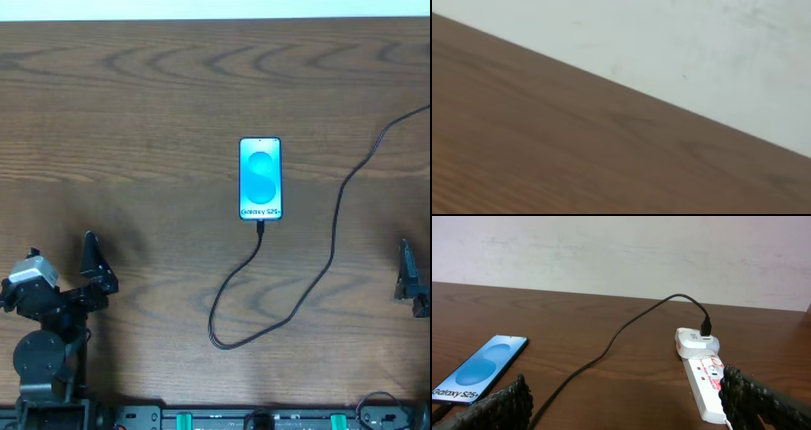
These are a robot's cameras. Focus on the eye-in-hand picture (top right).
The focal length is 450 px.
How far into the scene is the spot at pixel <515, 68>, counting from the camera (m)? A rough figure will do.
Somewhere near 0.56 m.
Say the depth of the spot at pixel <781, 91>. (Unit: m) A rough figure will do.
That's 0.61 m.
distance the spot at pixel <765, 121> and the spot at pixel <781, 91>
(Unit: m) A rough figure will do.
It comes to 0.05 m.
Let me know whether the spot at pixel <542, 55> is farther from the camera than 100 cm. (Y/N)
N
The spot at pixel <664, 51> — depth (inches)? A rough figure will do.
It's 24 in away.
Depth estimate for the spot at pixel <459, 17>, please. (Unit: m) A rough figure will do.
0.63 m, roughly.
